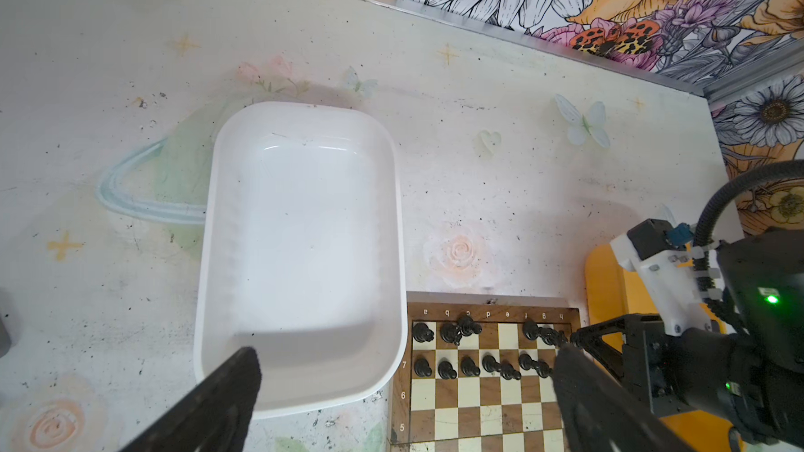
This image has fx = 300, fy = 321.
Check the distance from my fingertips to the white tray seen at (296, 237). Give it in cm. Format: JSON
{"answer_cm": 25.5}
